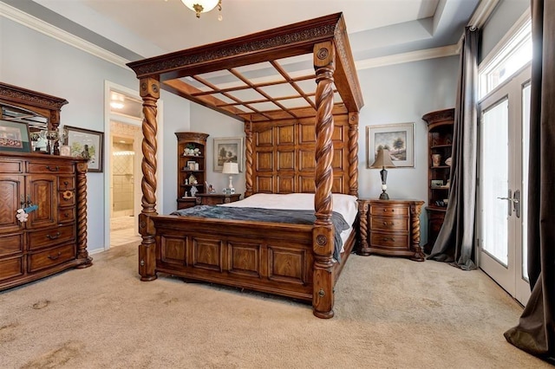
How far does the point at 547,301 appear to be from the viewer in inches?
63.9

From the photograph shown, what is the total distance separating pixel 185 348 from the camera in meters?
1.75

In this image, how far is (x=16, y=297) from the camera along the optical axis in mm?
2525

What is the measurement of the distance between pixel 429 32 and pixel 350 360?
433 cm

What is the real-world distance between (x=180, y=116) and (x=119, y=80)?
1461 millimetres

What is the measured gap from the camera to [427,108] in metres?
4.23

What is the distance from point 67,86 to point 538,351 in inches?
224

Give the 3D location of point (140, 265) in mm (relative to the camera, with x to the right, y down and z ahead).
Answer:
(-1528, 907, 2941)

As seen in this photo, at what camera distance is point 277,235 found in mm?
2389

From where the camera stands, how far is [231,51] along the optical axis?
7.74ft

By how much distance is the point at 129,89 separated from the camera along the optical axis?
4652 millimetres

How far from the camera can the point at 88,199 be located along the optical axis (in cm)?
407

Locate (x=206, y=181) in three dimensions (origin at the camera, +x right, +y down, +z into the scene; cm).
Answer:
(-158, -7, 588)

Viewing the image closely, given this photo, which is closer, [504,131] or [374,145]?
[504,131]

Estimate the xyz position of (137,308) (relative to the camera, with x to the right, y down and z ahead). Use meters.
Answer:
(-1.22, 1.08, 2.29)

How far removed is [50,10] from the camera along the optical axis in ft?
10.6

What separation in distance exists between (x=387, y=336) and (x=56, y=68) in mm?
5022

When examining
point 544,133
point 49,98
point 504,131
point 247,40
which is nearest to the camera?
point 544,133

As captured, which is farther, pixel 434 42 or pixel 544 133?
pixel 434 42

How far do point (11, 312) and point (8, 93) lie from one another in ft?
8.05

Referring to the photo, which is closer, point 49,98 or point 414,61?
point 49,98

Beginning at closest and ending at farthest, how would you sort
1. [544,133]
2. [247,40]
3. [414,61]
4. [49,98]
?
[544,133]
[247,40]
[49,98]
[414,61]

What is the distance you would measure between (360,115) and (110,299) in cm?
435
